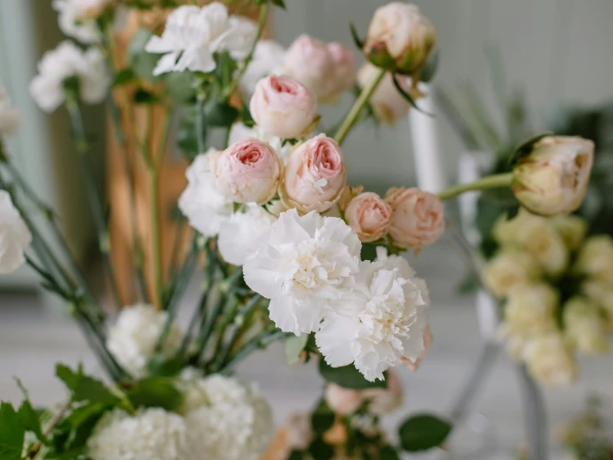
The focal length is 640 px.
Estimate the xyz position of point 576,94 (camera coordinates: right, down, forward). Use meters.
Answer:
(0.66, -0.33, 1.57)

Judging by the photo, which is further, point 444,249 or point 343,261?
point 444,249

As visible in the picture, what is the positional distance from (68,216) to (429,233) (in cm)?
115

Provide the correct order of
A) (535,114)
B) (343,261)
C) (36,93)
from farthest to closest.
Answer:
(535,114), (36,93), (343,261)

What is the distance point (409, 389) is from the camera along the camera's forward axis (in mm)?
1218

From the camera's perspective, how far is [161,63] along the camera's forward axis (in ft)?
1.32

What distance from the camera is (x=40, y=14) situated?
1.15m

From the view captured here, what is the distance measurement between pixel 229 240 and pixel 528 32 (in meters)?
1.36

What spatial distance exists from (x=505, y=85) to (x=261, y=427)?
1.29m

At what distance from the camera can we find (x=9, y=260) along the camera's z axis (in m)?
0.38

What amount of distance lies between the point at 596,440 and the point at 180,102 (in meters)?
0.75

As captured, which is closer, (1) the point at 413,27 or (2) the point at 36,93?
(1) the point at 413,27

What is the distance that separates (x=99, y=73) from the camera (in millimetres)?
577

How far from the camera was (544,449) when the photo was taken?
2.94ft

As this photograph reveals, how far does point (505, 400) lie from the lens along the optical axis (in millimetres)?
1213

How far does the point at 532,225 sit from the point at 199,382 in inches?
18.2

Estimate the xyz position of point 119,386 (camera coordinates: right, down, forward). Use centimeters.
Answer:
(-13, 11, 46)

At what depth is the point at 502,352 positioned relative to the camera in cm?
132

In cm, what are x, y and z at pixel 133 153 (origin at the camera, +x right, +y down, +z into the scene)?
(-35, -15, 127)

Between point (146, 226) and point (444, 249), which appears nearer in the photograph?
point (146, 226)

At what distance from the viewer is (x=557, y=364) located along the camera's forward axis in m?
0.75

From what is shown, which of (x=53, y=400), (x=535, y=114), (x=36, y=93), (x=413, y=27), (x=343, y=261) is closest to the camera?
(x=343, y=261)

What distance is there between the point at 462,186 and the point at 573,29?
126cm
